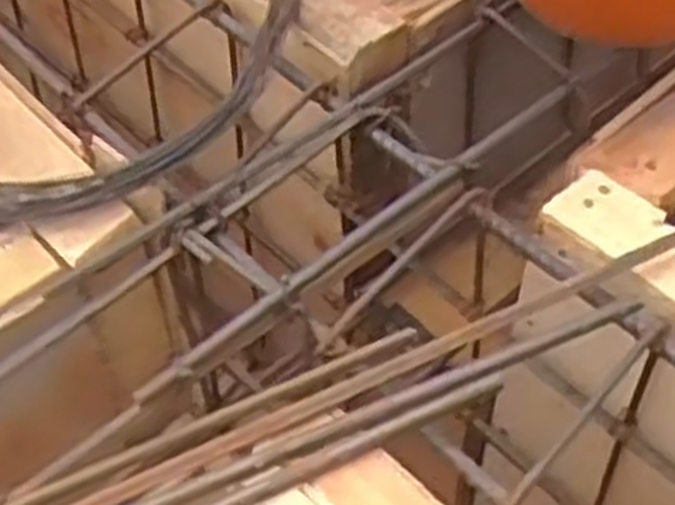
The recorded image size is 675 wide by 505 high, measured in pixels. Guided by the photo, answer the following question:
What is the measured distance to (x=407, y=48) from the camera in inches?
28.51

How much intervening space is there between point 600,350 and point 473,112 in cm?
25.6

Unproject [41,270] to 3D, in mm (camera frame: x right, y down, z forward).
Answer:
(-169, 10, 613)

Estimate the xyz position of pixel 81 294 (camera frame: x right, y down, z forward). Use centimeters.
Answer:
(-15.0, 2.4, 62.9)

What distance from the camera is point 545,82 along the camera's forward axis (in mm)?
790

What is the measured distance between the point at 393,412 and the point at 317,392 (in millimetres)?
43

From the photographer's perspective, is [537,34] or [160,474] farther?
[537,34]

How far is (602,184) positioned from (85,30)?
1.719 feet

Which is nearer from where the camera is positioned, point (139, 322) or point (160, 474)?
point (160, 474)

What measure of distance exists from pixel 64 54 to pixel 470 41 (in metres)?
0.448

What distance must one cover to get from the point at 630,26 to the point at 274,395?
0.355 m

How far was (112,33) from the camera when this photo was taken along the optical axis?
92.7 centimetres

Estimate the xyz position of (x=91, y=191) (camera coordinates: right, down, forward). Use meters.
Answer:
(-0.148, -0.037, 0.639)

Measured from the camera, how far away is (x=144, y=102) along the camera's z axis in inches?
37.88

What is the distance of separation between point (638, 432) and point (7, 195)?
0.416 m

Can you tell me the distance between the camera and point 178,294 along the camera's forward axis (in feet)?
2.409

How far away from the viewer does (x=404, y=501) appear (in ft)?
1.740

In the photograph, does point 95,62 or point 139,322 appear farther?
point 95,62

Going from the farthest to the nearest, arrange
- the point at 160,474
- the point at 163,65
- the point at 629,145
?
1. the point at 163,65
2. the point at 629,145
3. the point at 160,474

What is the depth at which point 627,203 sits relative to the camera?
660 mm

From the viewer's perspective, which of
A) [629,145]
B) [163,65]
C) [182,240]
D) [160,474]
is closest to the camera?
[160,474]

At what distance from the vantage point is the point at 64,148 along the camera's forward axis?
657 mm

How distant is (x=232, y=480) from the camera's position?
530mm
